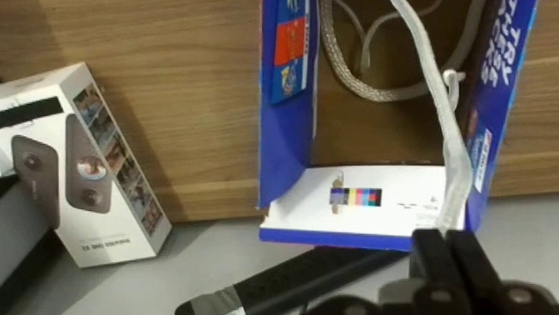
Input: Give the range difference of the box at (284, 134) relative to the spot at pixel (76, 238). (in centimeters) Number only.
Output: -31.2
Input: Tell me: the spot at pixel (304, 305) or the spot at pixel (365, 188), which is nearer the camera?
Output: spot at pixel (365, 188)
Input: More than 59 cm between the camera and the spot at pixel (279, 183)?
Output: No
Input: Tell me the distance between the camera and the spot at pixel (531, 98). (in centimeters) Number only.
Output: 60.1
